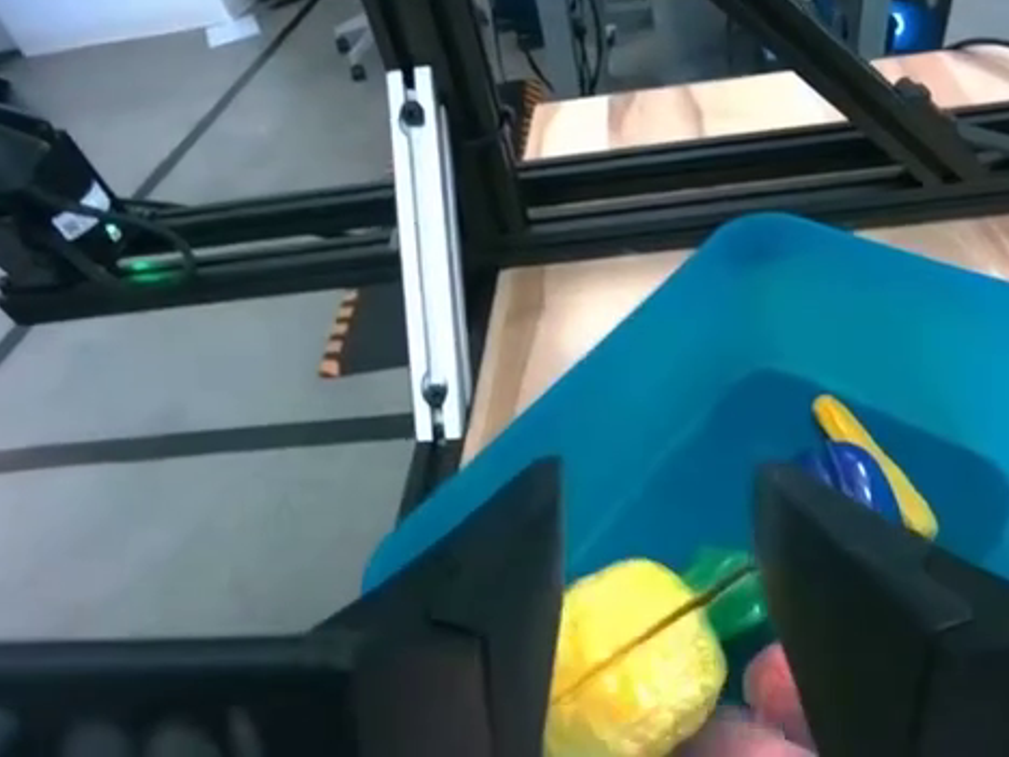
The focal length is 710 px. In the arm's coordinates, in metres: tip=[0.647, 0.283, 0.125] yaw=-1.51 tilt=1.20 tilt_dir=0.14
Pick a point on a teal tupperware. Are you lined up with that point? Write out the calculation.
Teal tupperware: pixel (973, 365)
Going straight down, the gripper lands at: (714, 680)
Error right in the image ≈ 0.092 m
Error up in the image ≈ 0.096 m
Image right, in the arm's axes = (cos(yaw), sin(yaw)) = (cos(-1.51), sin(-1.51)) = (0.061, -0.998)
Image up, in the arm's axes = (-sin(yaw), cos(yaw)) = (0.998, 0.061)
Move = error right × image right + error up × image up = 0.092 × (0.061, -0.998) + 0.096 × (0.998, 0.061) = (0.101, -0.086) m
Goal = tip + move = (0.647, 0.283) + (0.101, -0.086) = (0.748, 0.197) m
Distance to move = √(0.101² + (-0.086)²) = 0.133 m
Lined up (within 0.02 m)? 0.133 ≥ 0.02, so no
